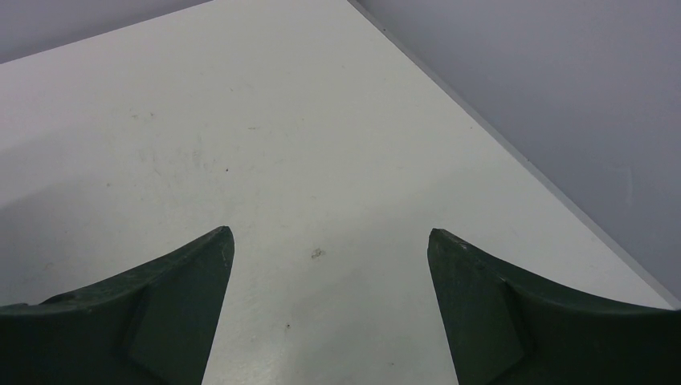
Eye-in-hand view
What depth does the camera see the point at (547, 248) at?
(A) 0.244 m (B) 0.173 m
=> A
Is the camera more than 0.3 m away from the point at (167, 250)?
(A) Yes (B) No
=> B
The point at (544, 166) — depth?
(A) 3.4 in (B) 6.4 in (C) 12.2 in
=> C
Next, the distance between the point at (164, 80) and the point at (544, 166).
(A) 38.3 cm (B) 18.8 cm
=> A
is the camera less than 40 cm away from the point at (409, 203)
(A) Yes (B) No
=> A
